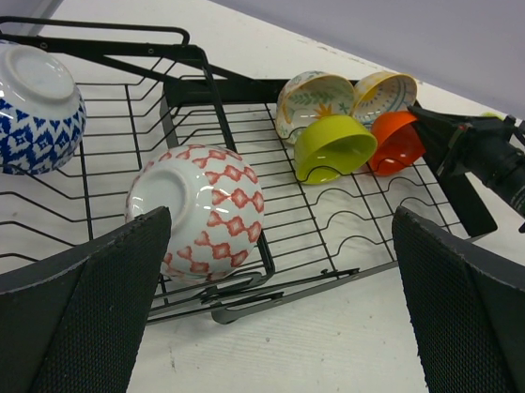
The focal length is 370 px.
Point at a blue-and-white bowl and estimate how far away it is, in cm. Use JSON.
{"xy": [38, 106], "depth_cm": 25.9}
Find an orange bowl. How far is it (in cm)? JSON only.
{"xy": [400, 148], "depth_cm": 55.6}
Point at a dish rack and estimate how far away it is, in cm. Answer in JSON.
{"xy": [38, 221], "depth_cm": 35.7}
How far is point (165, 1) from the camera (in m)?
0.610
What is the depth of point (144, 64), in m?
0.452
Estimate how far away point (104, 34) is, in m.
0.519
